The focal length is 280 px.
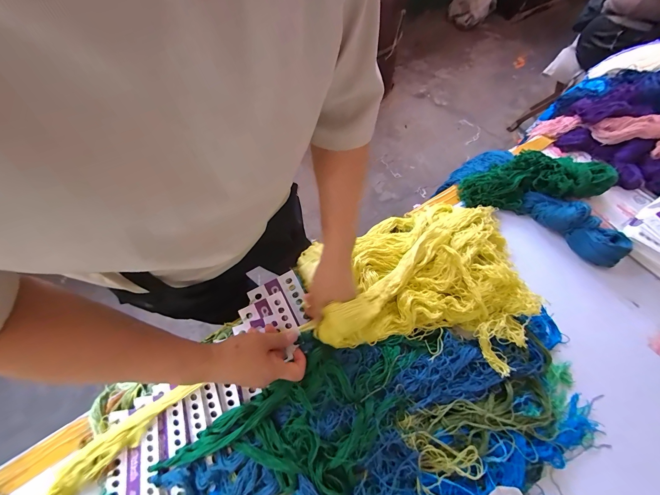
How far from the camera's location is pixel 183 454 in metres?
0.402

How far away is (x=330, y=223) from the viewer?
15.99 inches

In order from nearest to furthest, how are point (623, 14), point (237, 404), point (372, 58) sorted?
point (372, 58), point (237, 404), point (623, 14)

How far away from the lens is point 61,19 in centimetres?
12.5

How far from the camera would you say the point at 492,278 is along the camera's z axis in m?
0.503

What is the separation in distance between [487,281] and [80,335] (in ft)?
1.883

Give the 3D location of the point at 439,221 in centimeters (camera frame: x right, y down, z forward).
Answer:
(22.2, -5.2, 57.8)

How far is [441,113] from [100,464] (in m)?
2.145

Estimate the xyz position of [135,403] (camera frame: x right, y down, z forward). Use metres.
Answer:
(-0.301, 0.242, 0.440)

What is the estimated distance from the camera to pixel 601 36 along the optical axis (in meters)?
1.271

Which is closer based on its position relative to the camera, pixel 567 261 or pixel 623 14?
pixel 567 261

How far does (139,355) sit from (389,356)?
0.346 m

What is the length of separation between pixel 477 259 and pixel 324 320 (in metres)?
0.323

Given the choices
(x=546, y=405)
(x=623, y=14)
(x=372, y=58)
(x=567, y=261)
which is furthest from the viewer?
(x=623, y=14)

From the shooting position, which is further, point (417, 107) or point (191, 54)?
point (417, 107)

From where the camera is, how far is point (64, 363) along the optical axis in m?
0.267

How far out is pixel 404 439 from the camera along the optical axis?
40.0 centimetres

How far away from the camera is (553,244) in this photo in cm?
65.1

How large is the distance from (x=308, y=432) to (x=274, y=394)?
0.242 ft

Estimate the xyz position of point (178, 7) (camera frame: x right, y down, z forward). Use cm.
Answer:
(-7.9, -12.5, 14.8)

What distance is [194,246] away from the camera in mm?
247

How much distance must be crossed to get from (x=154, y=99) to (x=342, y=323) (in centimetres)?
33.5

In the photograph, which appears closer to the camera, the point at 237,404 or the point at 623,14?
the point at 237,404
